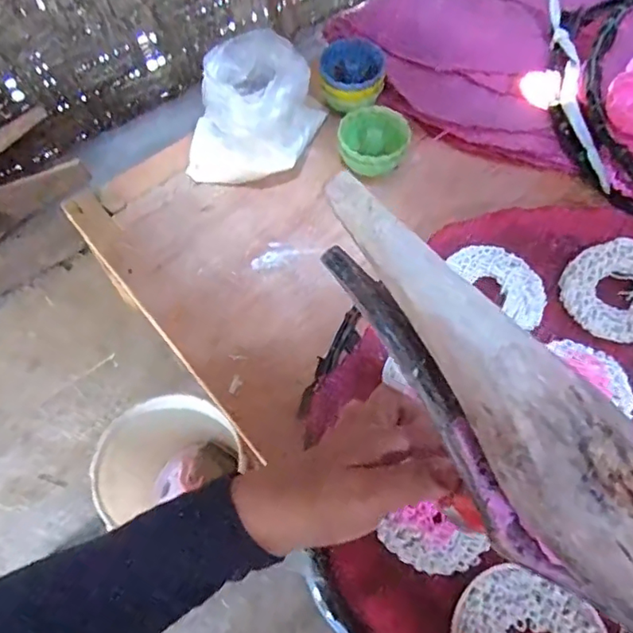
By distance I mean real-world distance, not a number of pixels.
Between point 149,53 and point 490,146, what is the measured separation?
0.456m

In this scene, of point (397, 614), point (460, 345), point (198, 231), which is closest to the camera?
point (460, 345)

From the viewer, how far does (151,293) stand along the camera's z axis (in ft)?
1.475

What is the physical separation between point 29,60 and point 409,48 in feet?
1.391

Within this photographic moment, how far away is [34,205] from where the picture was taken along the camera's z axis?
0.610 metres

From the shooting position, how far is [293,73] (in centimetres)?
47.8

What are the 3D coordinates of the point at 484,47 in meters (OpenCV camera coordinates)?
(0.172, -0.276, 0.560)

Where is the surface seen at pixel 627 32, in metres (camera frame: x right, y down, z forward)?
(0.292, -0.267, 0.513)

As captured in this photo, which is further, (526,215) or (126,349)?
(126,349)

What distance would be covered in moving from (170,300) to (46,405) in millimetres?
515

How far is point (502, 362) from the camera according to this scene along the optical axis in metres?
0.213

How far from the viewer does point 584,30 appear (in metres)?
0.551

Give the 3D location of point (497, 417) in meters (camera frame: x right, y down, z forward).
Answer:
(0.069, 0.038, 0.208)

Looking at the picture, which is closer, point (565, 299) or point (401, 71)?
point (565, 299)

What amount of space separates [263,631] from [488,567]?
0.950m

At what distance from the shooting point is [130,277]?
0.455 meters

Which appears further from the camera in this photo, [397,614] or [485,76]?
[485,76]

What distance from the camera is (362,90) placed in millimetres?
509

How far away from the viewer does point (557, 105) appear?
50.9cm

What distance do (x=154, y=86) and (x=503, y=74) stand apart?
1.471ft

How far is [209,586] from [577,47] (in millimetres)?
581

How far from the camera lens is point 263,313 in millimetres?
439

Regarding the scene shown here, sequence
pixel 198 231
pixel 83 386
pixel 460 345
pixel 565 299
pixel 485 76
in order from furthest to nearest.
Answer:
pixel 83 386
pixel 485 76
pixel 198 231
pixel 565 299
pixel 460 345
